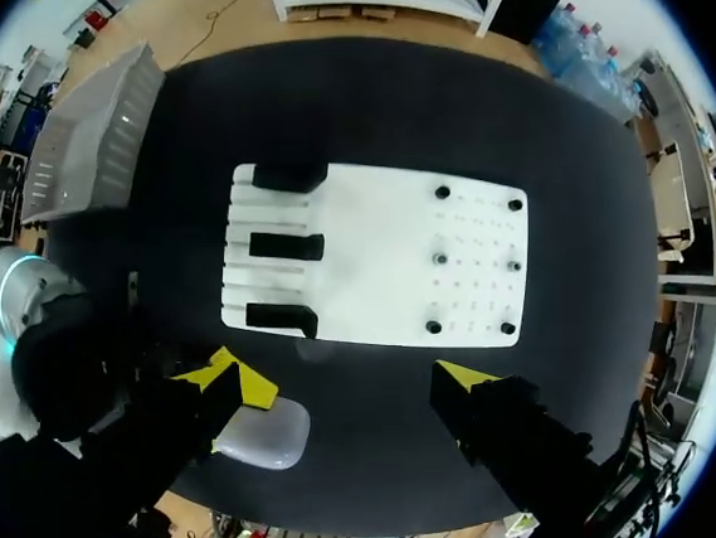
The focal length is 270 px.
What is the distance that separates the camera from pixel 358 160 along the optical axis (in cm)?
23.5

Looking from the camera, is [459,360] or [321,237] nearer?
[321,237]

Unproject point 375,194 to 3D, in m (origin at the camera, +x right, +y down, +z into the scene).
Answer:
(0.016, -0.066, 0.229)

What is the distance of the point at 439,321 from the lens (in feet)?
0.757

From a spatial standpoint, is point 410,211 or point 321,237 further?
point 410,211

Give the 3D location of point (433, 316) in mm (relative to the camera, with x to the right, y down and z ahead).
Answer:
(68, 43, 231)

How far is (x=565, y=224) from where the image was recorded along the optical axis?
233 millimetres

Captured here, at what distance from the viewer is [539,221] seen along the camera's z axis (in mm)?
233

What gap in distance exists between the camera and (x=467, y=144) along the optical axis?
0.233m

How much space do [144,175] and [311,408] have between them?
0.337 m

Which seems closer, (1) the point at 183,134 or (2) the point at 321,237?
(2) the point at 321,237

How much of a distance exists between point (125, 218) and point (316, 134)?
0.261m

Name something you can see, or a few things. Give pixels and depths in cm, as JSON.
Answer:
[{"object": "black stands", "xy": [285, 246], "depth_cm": 20.9}]

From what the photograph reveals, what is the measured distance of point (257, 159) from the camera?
236 millimetres

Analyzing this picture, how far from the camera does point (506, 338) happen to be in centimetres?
23.1

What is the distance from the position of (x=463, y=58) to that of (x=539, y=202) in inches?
7.79

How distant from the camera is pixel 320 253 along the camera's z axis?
0.194m

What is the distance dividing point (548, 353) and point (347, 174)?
0.945 feet
